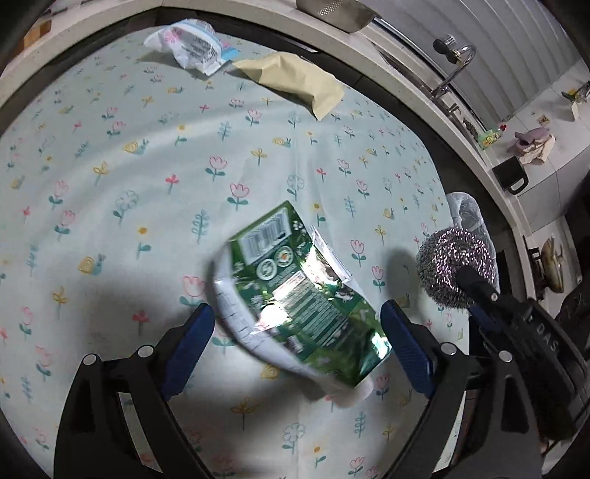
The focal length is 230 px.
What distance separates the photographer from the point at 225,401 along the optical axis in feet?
0.342

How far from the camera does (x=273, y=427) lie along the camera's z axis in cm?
10.7

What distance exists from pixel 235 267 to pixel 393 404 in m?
0.178

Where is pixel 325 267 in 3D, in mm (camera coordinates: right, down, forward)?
(17, 16, 126)

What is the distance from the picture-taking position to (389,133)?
33.8 centimetres

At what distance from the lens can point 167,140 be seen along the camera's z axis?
15.3 centimetres

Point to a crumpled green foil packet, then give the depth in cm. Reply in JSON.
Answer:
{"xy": [295, 294], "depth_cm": 11.7}

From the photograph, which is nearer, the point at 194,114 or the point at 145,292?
the point at 145,292

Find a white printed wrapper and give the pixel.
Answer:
(192, 48)

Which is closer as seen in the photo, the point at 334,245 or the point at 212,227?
the point at 212,227

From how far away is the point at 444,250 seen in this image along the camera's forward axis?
0.508ft

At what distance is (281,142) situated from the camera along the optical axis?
0.673 feet

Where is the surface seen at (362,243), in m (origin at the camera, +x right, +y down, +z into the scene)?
(0.060, 0.004, 0.198)

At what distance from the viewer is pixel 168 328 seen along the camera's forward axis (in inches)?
4.28

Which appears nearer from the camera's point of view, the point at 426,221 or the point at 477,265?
the point at 477,265

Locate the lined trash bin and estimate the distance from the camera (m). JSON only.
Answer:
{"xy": [468, 213], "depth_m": 0.433}

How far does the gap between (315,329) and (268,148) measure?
15.7 centimetres

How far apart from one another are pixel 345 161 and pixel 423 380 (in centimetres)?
22.5

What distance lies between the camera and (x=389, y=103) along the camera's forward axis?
0.435m

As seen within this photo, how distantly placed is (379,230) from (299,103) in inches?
7.21

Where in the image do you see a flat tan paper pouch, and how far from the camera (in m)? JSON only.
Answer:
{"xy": [295, 79], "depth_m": 0.227}
